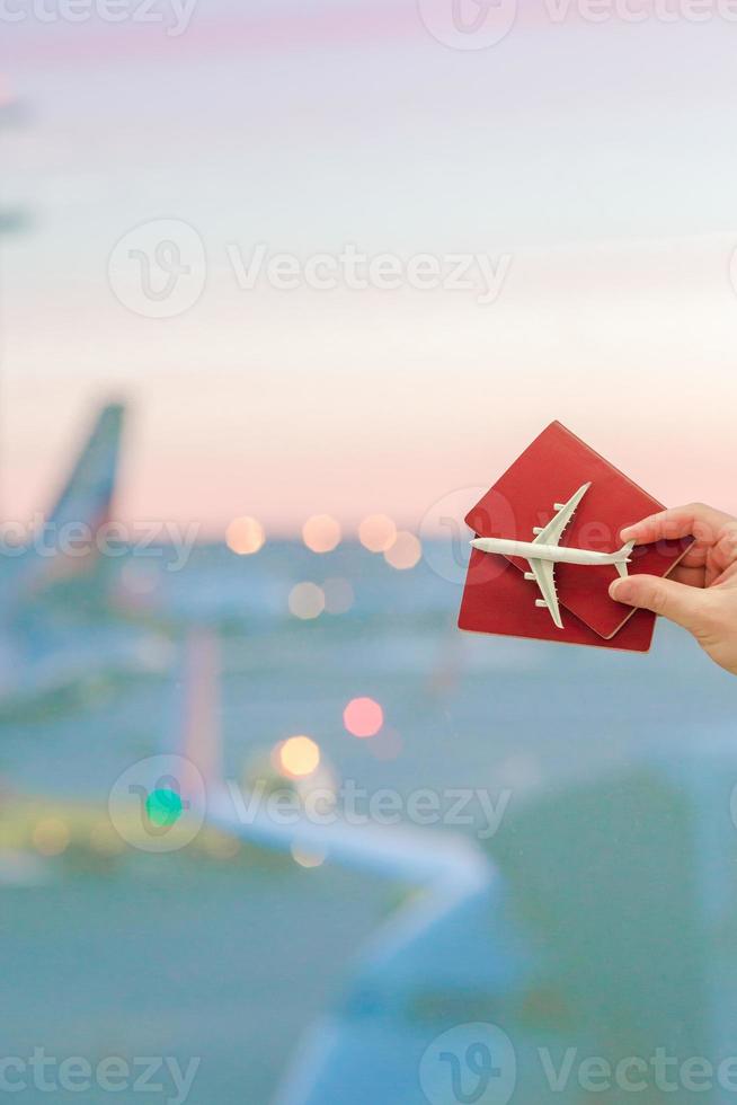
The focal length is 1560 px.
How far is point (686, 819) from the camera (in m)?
1.194
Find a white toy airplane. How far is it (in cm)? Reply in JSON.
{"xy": [553, 553], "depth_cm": 102.7}
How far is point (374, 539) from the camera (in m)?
1.206
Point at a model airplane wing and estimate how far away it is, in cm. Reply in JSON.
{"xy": [547, 588], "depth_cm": 103.5}
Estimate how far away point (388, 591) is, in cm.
120.9
